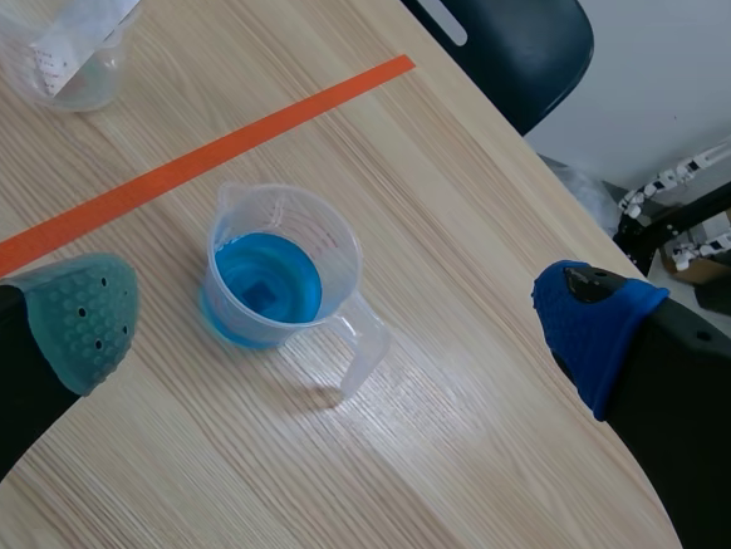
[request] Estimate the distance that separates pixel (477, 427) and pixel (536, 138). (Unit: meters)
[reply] 1.497
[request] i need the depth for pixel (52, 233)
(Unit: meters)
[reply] 0.324
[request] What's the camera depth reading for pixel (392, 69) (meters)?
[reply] 0.533
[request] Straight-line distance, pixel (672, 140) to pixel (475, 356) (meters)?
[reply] 1.587
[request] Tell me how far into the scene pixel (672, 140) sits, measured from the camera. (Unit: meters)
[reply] 1.600
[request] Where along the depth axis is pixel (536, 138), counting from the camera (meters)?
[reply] 1.683
